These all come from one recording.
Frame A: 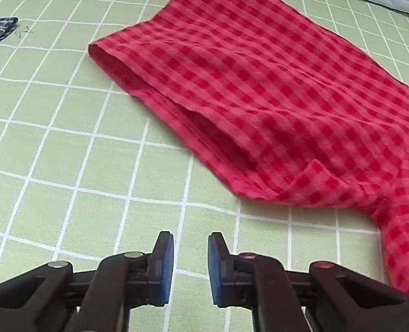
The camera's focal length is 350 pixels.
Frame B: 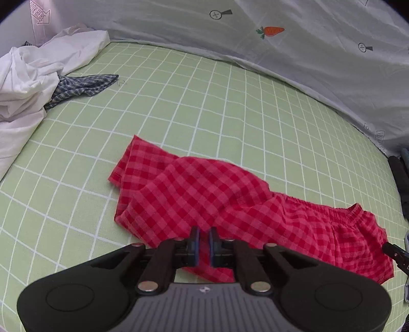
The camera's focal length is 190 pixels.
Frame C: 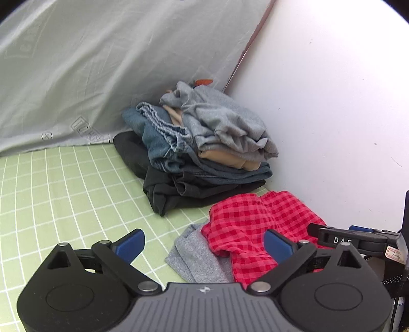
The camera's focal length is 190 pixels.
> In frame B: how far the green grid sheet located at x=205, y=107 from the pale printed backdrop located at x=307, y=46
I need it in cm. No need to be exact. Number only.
35
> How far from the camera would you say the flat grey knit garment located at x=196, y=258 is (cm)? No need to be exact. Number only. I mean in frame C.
27
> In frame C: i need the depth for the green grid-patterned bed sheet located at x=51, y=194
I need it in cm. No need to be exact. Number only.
27
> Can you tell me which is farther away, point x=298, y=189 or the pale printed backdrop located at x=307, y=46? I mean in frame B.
pale printed backdrop located at x=307, y=46
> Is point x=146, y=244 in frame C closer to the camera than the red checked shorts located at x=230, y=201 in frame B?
no
